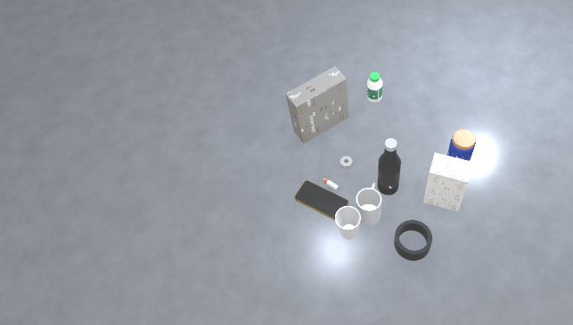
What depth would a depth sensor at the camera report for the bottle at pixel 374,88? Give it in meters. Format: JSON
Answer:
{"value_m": 1.54}
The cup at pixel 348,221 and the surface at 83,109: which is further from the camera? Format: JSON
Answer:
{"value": "surface at 83,109"}
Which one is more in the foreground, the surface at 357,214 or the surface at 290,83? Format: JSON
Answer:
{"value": "surface at 357,214"}
